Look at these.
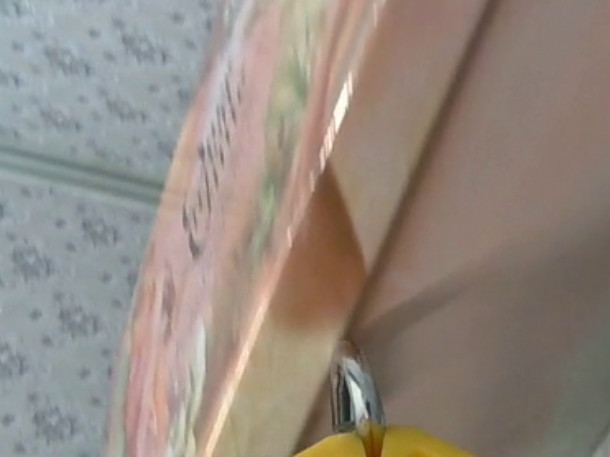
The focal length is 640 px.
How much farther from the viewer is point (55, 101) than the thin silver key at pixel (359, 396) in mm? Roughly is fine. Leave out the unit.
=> 625
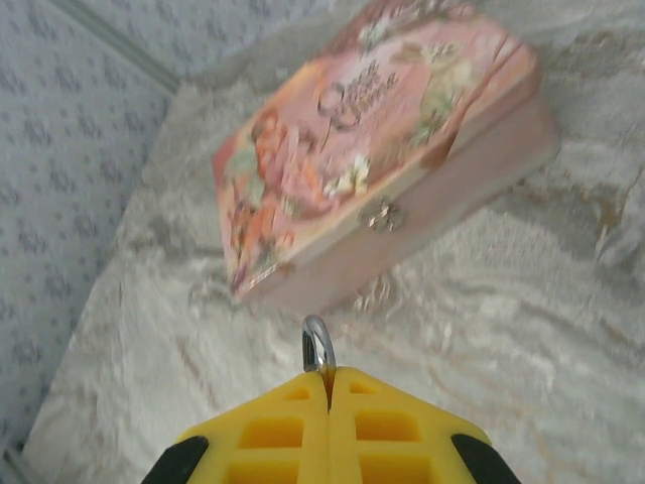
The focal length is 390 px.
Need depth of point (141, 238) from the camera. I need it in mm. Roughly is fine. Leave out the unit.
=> 623
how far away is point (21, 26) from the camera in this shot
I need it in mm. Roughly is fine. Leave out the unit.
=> 655
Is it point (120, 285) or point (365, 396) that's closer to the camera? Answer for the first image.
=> point (365, 396)
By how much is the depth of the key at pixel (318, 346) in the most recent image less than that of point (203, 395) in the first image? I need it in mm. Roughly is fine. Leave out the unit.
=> 29
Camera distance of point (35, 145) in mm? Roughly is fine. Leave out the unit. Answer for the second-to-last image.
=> 805
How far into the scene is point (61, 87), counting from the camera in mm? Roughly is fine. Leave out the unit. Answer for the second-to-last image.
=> 694
